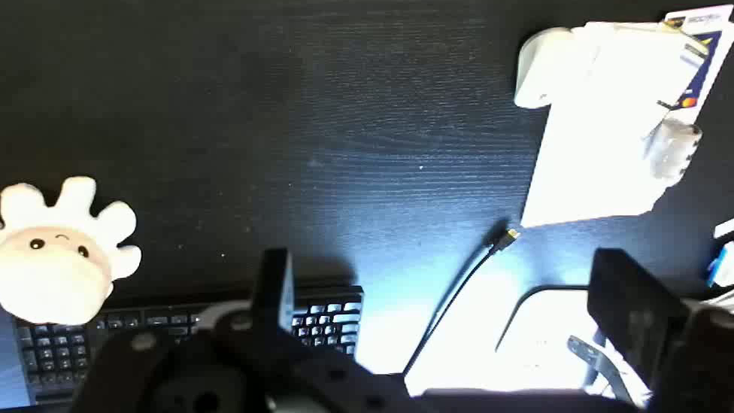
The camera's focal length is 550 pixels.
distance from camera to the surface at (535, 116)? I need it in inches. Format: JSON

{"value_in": 27.7}

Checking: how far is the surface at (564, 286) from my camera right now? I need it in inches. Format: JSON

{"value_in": 36.1}

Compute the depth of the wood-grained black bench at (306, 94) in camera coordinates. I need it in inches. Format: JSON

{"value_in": 23.8}

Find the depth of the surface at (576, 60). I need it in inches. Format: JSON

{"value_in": 25.5}

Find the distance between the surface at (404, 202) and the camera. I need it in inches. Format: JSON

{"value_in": 28.6}

